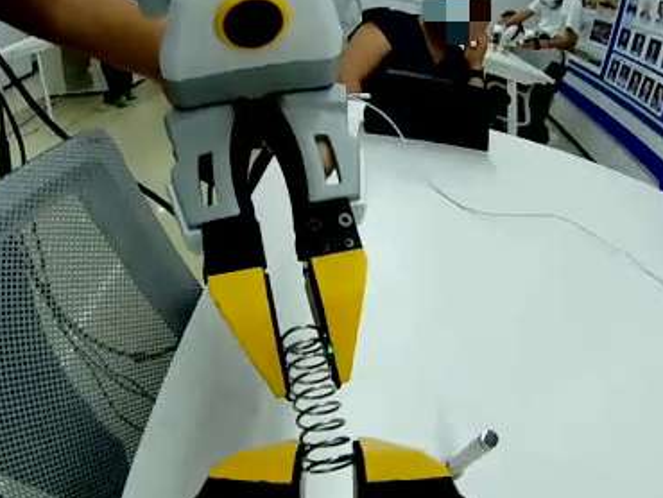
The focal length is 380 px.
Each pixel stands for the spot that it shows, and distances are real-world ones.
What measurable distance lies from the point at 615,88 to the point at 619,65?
23.3cm

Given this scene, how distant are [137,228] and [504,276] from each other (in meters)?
0.351

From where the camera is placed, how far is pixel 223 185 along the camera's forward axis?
5.64 inches

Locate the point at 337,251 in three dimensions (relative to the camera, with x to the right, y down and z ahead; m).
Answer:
(0.002, 0.001, 0.138)

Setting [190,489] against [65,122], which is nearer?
[190,489]

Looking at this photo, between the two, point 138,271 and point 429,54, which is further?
point 429,54

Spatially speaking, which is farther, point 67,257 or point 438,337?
point 438,337

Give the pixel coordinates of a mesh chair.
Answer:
(4,360)

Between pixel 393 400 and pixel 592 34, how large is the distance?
4277mm

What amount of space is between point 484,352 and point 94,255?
12.55 inches

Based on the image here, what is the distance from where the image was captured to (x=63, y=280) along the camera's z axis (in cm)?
21.2

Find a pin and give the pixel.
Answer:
[472,448]

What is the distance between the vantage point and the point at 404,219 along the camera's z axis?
425mm

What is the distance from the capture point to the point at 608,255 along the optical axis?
1.420ft

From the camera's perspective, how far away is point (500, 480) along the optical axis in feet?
0.674

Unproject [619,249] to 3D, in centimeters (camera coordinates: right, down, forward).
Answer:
(43.2, -0.4, 44.8)

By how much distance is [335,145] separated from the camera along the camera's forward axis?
6.10 inches

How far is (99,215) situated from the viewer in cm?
23.5

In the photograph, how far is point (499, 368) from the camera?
0.280 metres
